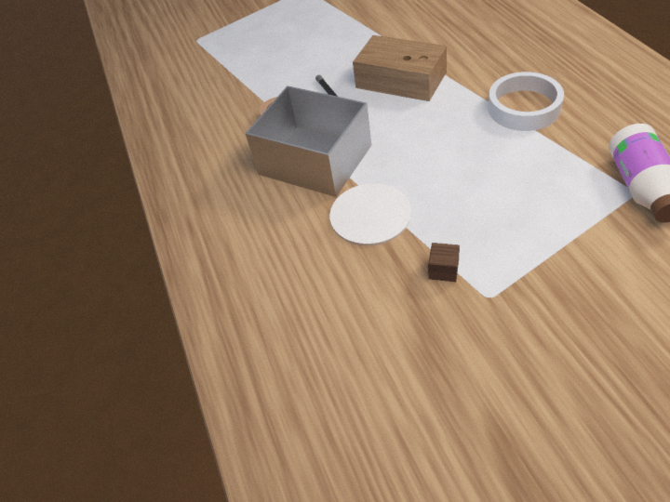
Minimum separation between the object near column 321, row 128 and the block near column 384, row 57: 0.105 m
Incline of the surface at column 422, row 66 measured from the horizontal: 1 deg
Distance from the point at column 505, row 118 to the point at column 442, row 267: 0.259 m
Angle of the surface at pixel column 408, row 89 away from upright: 0 deg
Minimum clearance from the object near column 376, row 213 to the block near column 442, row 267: 0.050 m
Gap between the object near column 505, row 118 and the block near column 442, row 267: 0.225 m
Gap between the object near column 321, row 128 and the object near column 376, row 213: 0.005 m
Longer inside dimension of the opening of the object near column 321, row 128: 0.110 m
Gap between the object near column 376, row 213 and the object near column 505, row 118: 0.173 m
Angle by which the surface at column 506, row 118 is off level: 90 deg
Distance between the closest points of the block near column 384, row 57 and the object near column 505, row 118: 0.077 m
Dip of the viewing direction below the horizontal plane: 50 deg
